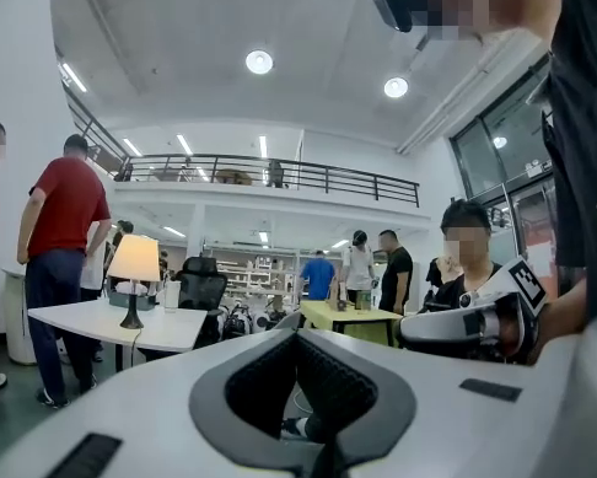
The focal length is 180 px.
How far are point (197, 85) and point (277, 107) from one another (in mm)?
2083

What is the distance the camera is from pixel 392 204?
408.5 centimetres

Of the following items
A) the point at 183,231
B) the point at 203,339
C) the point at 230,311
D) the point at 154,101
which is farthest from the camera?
the point at 183,231

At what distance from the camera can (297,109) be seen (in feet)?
13.865

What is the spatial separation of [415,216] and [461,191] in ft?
4.017

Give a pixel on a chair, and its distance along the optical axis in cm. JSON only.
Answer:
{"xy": [202, 288], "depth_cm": 155.1}

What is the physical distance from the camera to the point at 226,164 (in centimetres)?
399.9

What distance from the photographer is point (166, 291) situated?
3.029 ft

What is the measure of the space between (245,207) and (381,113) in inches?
167.52

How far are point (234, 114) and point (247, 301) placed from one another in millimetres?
4602

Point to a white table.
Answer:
(103, 322)

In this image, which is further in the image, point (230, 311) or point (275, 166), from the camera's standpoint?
point (275, 166)

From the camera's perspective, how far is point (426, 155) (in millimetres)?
4125

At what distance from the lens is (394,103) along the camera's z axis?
12.564 feet

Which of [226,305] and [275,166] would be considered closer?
[226,305]

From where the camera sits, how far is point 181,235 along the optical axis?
5.334 m

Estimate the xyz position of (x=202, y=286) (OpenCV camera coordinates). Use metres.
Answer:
(-0.882, 0.439, 1.557)

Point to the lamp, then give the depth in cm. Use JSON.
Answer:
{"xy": [133, 262], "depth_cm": 54.6}

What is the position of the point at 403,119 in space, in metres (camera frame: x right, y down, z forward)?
(2.864, -3.247, 4.197)

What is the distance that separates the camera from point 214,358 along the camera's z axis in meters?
0.069
